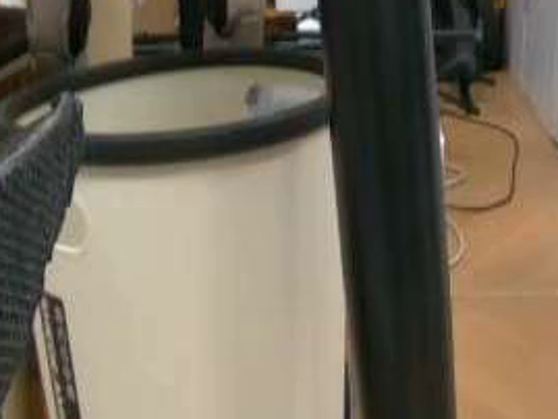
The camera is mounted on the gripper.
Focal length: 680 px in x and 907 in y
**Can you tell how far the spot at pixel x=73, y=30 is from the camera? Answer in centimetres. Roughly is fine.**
107 centimetres

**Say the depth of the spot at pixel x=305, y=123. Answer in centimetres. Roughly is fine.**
36 centimetres

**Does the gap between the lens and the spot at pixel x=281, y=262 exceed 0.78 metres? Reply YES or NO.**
NO

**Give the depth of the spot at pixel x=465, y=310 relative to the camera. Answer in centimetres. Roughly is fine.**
108 centimetres

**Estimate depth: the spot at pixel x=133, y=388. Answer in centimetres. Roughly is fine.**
38 centimetres

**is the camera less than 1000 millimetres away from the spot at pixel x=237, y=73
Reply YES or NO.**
YES

